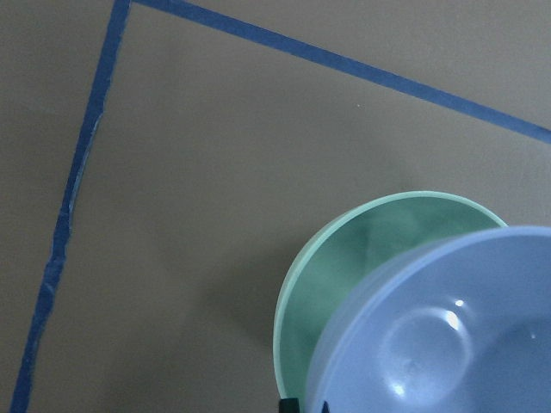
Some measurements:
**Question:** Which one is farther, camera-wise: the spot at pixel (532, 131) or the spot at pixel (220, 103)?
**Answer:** the spot at pixel (532, 131)

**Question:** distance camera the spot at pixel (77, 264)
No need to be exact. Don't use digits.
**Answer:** twenty-three centimetres

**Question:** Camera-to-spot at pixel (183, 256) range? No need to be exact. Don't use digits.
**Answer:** twenty-four centimetres

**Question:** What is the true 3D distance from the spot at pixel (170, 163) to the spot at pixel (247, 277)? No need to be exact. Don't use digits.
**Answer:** eight centimetres

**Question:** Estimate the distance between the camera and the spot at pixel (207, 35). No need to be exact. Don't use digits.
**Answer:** twenty-four centimetres

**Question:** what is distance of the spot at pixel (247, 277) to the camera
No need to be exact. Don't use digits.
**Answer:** twenty-five centimetres

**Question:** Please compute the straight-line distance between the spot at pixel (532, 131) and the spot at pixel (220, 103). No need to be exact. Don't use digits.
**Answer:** twenty-two centimetres

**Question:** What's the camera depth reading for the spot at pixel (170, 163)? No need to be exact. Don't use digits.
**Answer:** twenty-four centimetres

